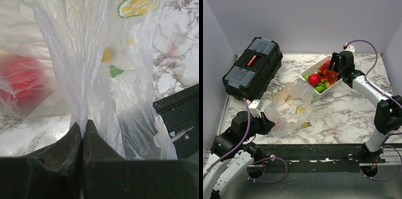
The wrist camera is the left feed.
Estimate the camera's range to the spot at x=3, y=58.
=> 0.274 m
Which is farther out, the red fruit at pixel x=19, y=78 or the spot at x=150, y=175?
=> The red fruit at pixel x=19, y=78
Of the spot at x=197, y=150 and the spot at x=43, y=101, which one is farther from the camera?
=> The spot at x=197, y=150
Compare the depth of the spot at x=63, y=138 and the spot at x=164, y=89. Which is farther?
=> The spot at x=164, y=89
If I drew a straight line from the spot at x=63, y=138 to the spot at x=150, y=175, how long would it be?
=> 0.076 m
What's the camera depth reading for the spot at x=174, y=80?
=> 0.469 m
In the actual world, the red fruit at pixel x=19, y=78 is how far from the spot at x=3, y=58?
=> 0.035 m
